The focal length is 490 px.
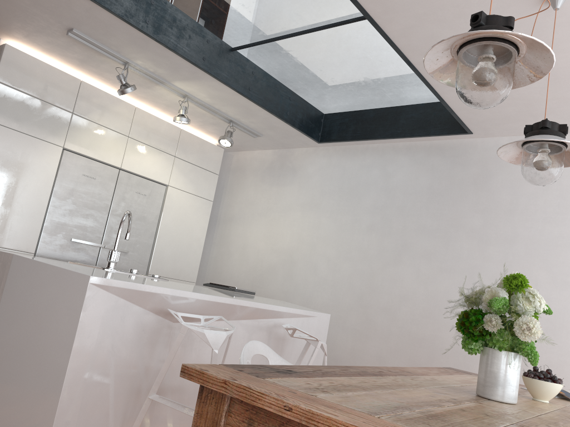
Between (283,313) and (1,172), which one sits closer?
(283,313)

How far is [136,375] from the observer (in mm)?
2653

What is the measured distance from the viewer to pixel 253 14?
11.2 feet

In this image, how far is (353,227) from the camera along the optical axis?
181 inches

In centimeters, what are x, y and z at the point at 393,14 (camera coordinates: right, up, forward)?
(58, 106, 262)

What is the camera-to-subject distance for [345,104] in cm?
465

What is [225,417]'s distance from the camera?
118 centimetres

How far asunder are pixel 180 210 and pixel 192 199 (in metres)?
0.20

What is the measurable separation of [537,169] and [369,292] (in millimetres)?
2457

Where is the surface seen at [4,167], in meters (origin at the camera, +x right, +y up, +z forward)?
(-2.17, 0.36, 3.81)

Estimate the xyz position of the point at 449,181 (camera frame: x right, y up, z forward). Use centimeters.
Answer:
(138, 27, 414)

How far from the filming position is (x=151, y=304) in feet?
8.77

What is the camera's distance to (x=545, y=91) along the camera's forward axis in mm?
3126

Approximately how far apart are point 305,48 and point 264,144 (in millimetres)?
1744

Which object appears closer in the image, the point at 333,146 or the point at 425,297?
the point at 425,297

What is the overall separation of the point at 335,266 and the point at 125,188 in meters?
2.11

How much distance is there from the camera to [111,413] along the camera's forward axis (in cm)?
252

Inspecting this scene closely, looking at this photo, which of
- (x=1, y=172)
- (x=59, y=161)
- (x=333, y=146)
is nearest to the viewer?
(x=1, y=172)

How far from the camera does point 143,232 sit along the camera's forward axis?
4.83 meters

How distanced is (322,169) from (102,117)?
214 cm

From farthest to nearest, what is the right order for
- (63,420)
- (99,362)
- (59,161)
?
1. (59,161)
2. (99,362)
3. (63,420)

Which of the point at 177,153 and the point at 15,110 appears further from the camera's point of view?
the point at 177,153

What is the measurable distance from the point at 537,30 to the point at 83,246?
3.78 metres
